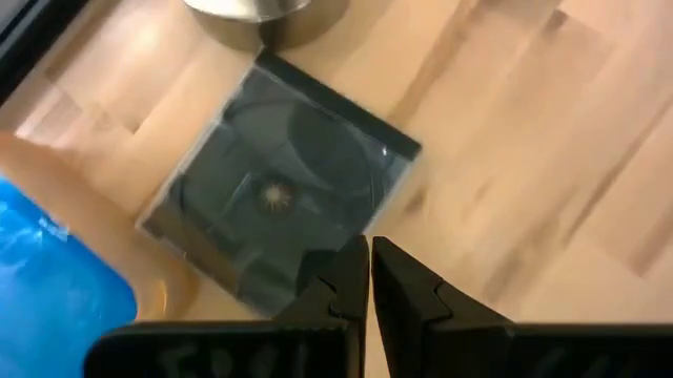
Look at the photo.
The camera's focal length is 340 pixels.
Input: Report the depth value at the spot at pixel [396, 276]. In centimetres, please. Answer in JSON.
Output: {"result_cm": 7.6}
Input: If I'm looking through this camera, how far away is the spot at pixel [202, 123]? In centimetres, please. Answer in JSON.
Output: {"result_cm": 22.8}
Input: Tell me the distance from the camera to the spot at pixel [534, 23]. In centimetres, please. Answer in JSON.
Output: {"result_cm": 21.4}
Input: Tell me the distance from the camera to the spot at pixel [250, 35]. In centimetres, please. Answer in JSON.
Output: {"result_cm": 21.1}
Input: Is the spot at pixel [313, 76] further away from the camera than the spot at pixel [604, 359]? Answer in JSON.
Output: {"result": true}
Input: Tell me how far into the scene the spot at pixel [130, 198] sits, measured from the camera. In centimetres, please. Answer in JSON.
Output: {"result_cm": 22.8}
